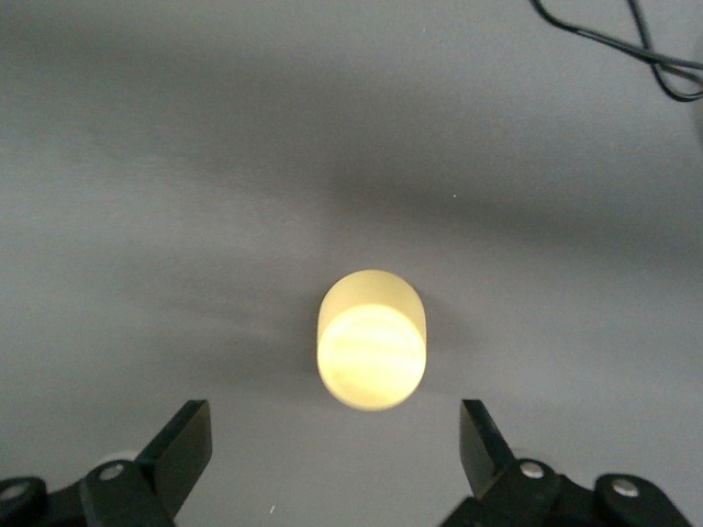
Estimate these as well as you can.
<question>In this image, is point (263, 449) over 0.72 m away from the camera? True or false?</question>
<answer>False.</answer>
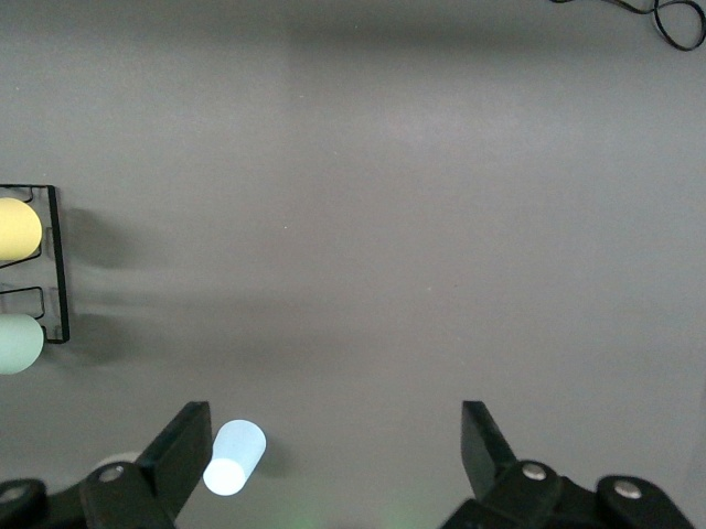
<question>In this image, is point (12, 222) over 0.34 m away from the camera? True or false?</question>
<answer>True.</answer>
